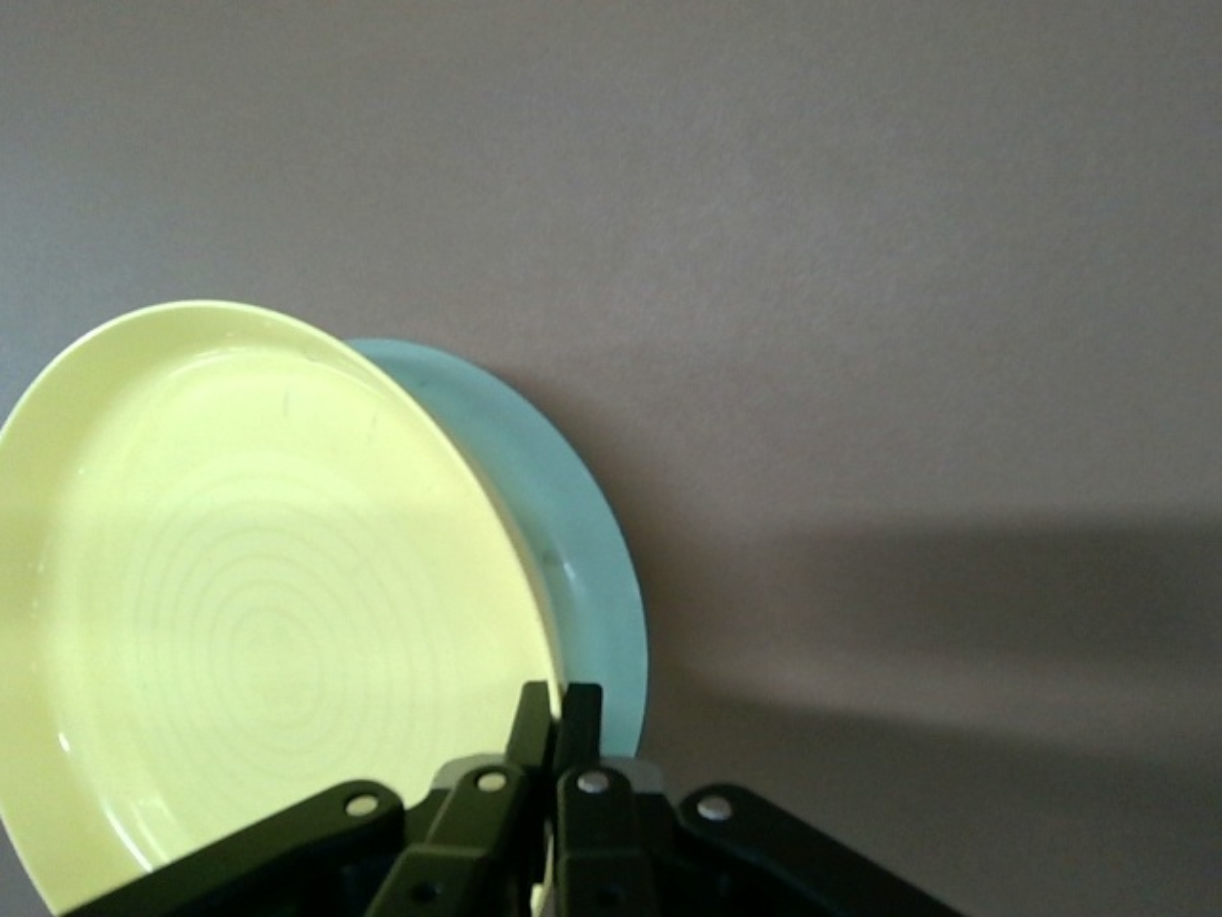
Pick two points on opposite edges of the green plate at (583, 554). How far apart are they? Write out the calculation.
Actual span ≈ 11.4 cm
Opposite edges: (434, 350), (647, 690)
Apparent span = √((647 − 434)² + (690 − 350)²) = 401 px
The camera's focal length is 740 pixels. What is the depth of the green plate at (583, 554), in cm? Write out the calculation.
Depth = focal length × actual span / apparent span = 740 × 11.4 / 401 = 21.0 cm
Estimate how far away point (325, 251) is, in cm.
23.2
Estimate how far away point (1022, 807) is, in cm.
17.3
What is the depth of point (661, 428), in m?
0.198
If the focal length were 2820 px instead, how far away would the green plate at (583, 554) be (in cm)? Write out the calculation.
Depth = focal length × actual span / apparent span = 2820 × 11.4 / 401 = 80.2 cm
